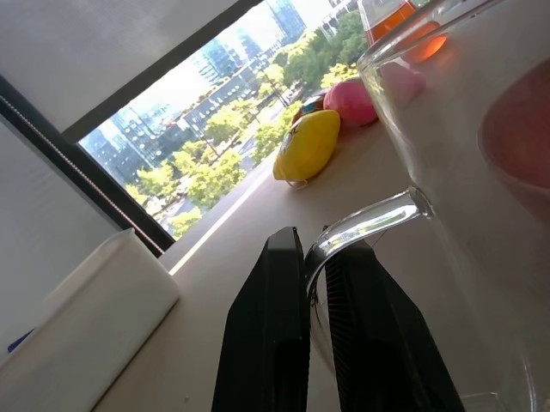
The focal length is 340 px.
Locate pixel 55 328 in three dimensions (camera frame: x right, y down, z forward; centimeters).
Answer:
(-18.5, 10.2, 28.2)

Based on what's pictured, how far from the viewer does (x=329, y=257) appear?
0.081 metres

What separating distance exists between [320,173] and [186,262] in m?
0.232

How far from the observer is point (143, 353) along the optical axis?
33.3cm

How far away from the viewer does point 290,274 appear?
7.3 cm

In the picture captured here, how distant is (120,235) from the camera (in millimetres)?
346

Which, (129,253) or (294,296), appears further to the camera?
(129,253)

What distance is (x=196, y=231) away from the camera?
0.638 m

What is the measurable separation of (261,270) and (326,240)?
0.019m

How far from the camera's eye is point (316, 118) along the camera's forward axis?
1.407ft

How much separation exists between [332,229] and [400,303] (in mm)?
26

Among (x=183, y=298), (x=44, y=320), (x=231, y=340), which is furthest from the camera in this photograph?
(x=183, y=298)

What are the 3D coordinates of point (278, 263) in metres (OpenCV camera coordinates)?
(0.001, 0.012, 0.076)

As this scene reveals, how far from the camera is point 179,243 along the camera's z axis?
669mm

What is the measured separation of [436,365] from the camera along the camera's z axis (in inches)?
2.36

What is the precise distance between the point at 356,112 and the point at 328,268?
40.0 centimetres

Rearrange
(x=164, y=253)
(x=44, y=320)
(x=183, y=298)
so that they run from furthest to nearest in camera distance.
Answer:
(x=164, y=253) → (x=183, y=298) → (x=44, y=320)

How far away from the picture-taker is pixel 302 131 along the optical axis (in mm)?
426

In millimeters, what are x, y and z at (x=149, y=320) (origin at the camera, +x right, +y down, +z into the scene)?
(-130, 117, 350)

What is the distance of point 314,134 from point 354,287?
37.0cm

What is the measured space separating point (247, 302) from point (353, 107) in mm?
417

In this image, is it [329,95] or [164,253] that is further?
[164,253]
